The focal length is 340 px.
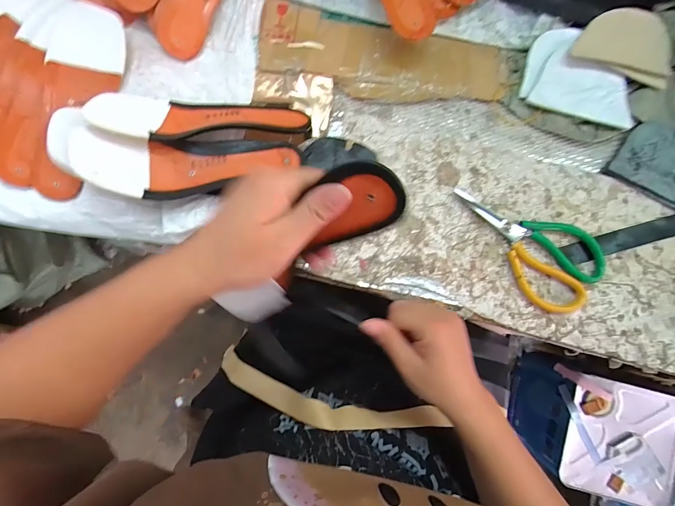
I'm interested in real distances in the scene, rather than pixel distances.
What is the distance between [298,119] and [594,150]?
38.2cm

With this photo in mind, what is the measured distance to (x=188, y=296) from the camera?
230 mm

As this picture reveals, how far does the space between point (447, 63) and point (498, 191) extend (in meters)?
0.184

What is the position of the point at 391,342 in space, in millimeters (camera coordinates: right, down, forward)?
(50, 82, 309)

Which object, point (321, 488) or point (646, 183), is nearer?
point (321, 488)

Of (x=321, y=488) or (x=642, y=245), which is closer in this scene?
(x=321, y=488)

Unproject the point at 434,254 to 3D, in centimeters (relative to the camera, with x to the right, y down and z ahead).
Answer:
(11.9, 0.2, 41.6)

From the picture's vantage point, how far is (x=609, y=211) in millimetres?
428

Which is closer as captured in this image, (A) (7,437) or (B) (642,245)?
(A) (7,437)

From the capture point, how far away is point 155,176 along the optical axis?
0.388 metres

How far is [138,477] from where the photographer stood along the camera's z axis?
213 millimetres

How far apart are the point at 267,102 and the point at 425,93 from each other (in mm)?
206

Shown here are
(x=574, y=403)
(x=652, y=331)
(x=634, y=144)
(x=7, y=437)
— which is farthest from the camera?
(x=574, y=403)

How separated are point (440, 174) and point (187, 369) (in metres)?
0.992

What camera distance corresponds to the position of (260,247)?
217 mm

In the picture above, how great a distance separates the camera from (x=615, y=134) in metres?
0.436

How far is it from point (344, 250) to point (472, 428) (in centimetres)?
22.8

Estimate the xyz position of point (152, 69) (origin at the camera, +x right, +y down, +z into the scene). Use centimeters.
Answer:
(-23.8, -23.7, 44.6)

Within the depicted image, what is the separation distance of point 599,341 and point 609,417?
1.807ft

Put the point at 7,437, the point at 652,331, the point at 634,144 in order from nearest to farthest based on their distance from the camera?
the point at 7,437 < the point at 652,331 < the point at 634,144

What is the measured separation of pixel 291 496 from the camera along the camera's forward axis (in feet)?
0.734

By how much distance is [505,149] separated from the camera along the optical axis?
441 mm

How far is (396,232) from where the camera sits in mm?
424
